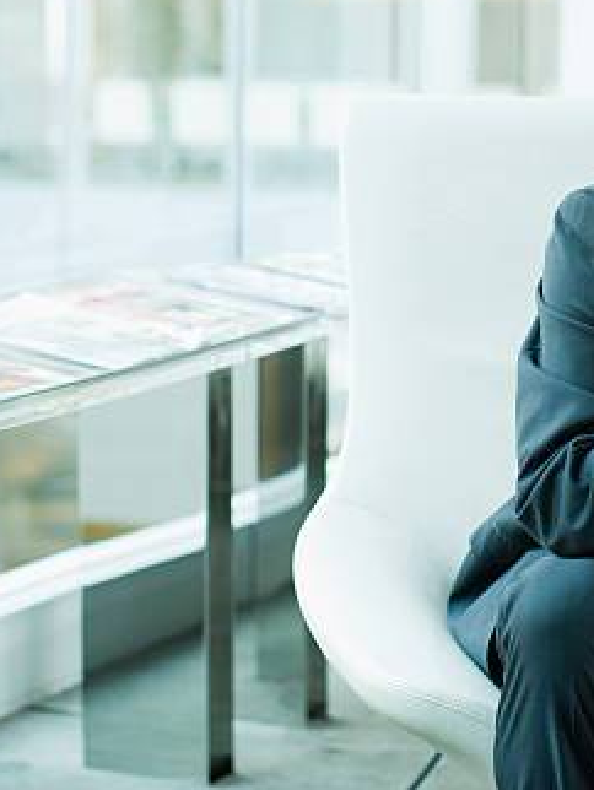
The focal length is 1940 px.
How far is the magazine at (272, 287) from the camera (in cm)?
288.8
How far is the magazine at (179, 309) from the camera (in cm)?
262.9
